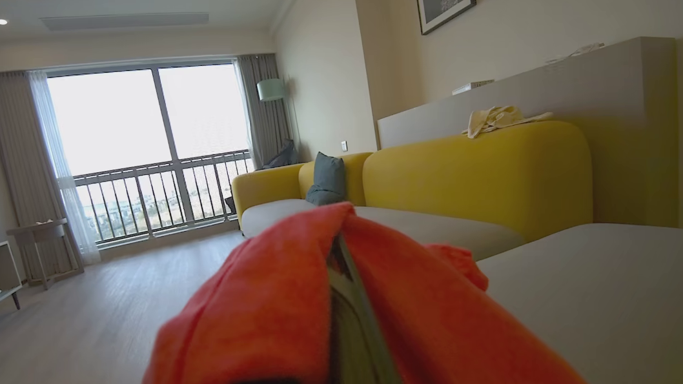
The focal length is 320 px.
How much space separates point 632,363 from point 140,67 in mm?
4112

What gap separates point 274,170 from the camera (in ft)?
9.55

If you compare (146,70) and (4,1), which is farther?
(146,70)

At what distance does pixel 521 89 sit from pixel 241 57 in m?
3.21

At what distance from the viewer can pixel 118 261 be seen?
303.4 centimetres

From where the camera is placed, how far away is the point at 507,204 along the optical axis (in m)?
1.11

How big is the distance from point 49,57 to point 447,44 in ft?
11.79

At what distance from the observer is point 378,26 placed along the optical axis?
7.610 ft

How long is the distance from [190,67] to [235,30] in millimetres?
669

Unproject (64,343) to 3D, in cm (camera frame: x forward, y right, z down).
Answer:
(146.9, -137.9, 76.3)

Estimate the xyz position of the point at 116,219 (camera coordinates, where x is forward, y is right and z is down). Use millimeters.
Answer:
(3203, -2393, 294)

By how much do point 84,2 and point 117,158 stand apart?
1.49 meters

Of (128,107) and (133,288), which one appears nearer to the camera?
(133,288)

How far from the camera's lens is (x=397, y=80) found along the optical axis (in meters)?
2.39

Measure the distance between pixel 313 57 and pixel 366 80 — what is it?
35.88 inches

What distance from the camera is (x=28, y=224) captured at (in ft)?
8.61

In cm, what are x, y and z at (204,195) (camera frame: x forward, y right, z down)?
(360.7, -159.1, 4.1)

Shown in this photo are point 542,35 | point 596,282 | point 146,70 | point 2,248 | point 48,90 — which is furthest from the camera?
point 146,70

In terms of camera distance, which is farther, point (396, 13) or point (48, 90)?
point (48, 90)

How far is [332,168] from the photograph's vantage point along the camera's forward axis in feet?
6.88

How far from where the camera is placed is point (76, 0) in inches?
95.28

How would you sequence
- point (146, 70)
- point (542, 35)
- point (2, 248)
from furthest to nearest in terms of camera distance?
1. point (146, 70)
2. point (2, 248)
3. point (542, 35)

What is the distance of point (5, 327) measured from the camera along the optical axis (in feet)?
5.72
